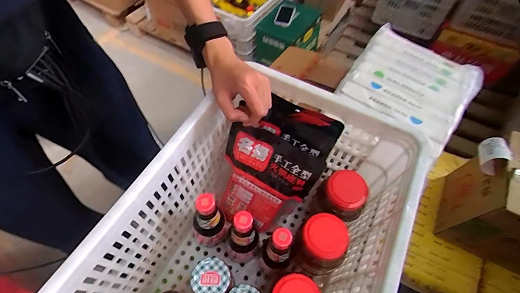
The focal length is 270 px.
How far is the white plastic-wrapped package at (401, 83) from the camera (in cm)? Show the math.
Edge pixels: (359, 55), (465, 109)
True span ≈ 29.5 cm
Span in pixels = sqrt((465 - 359)^2 + (109 - 55)^2) = 119 px
Distance from the camera = focal length * true span / span in pixels = 270 * 29.5 / 119 = 66.9 cm
